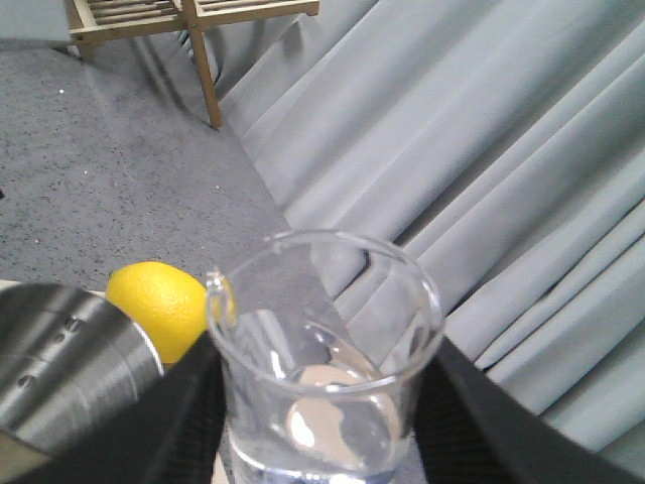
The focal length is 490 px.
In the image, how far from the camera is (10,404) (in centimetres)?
11.1

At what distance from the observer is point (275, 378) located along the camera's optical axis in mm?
87

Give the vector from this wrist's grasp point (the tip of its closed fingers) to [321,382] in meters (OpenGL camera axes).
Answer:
(-0.002, -0.008, -0.014)

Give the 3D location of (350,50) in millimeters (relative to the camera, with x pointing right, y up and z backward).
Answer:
(37, 280, -770)

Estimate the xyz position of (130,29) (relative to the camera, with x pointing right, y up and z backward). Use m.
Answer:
(-0.265, 0.272, -0.673)

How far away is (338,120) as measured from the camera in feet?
2.55

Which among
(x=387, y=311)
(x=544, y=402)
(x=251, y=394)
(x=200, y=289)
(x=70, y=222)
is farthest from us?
(x=544, y=402)

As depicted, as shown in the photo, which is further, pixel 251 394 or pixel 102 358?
pixel 102 358

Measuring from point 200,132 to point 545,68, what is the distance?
51.1cm

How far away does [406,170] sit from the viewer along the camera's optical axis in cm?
67.9

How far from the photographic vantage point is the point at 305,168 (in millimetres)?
807

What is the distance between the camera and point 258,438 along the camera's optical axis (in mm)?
100

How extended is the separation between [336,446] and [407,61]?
0.72 meters

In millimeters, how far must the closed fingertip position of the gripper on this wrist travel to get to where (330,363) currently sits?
15

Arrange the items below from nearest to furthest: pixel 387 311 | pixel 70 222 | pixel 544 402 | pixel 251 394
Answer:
pixel 251 394
pixel 387 311
pixel 70 222
pixel 544 402

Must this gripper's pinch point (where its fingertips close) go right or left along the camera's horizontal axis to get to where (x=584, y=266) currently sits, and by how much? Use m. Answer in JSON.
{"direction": "right", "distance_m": 0.272}

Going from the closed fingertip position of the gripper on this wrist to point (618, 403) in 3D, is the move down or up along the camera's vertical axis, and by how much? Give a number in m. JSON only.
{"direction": "down", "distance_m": 0.138}

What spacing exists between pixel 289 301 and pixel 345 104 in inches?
26.95

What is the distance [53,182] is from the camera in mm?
466

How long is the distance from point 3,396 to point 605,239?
55.0 cm

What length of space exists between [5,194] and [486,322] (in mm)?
496

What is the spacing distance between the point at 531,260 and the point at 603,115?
0.17 meters

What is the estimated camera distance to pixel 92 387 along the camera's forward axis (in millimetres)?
124

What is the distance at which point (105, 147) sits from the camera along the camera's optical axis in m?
0.57

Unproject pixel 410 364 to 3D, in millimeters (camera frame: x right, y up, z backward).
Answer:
(15, -24, -89)

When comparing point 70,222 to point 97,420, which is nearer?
point 97,420

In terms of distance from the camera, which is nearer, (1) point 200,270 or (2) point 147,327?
(2) point 147,327
